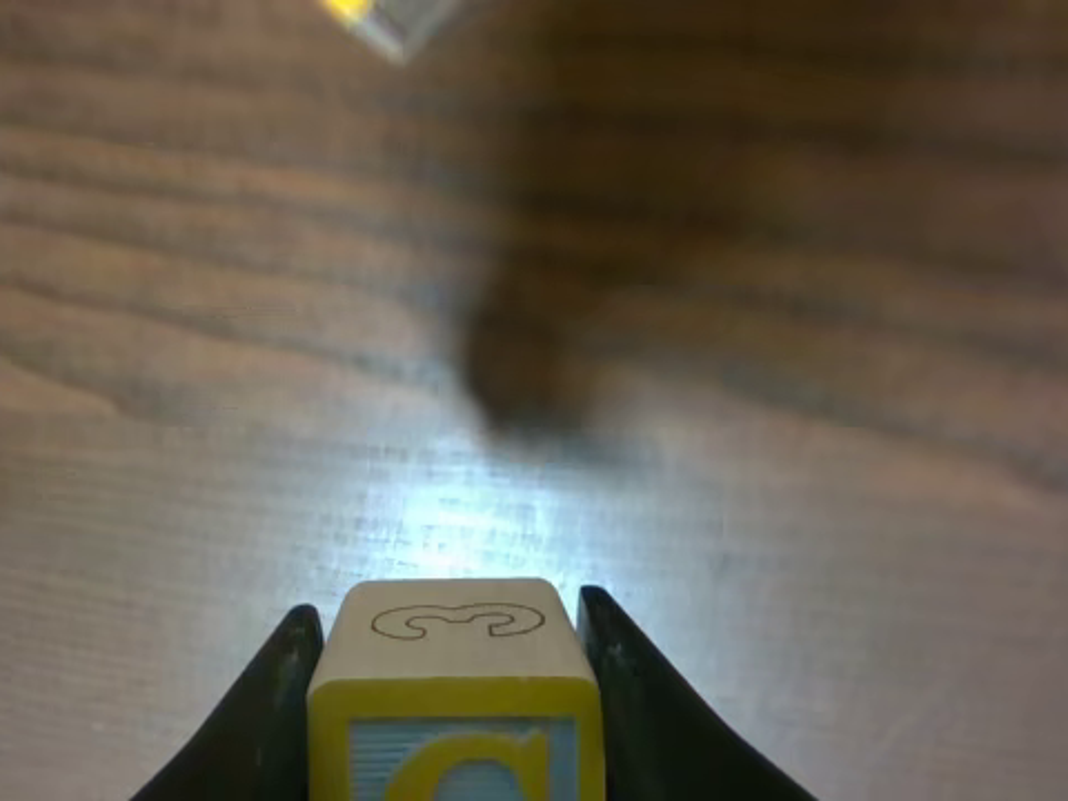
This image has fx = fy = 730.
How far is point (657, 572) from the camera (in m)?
0.142
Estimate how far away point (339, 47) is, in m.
0.130
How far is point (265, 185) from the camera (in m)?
0.139
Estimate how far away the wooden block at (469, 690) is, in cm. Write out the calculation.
Physical size ≈ 2.9 cm
Opposite edges: (310, 690), (597, 690)
Apparent size = 597 − 310 = 287 px
Depth = focal length × physical size / apparent size = 730 × 2.9 / 287 = 7.4 cm
